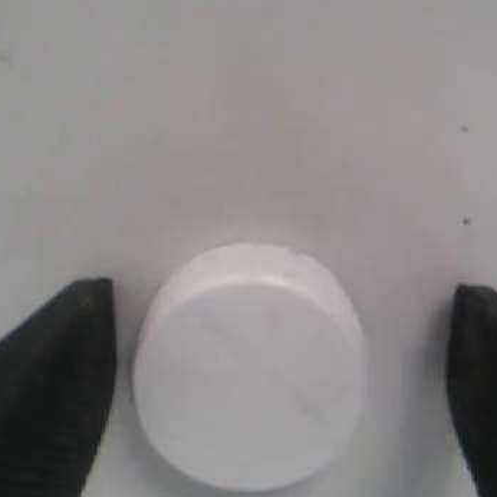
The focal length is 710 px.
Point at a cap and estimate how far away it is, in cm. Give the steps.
Pixel: (247, 384)
Opposite edges: (249, 243), (249, 491)
Size in pixels = 491 - 243 = 248 px
Actual size ≈ 3.9 cm
Depth = focal length * actual size / size in pixels = 710 * 3.9 / 248 = 11.2 cm
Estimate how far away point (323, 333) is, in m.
0.11
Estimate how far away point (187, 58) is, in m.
0.11
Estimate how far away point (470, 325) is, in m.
0.11
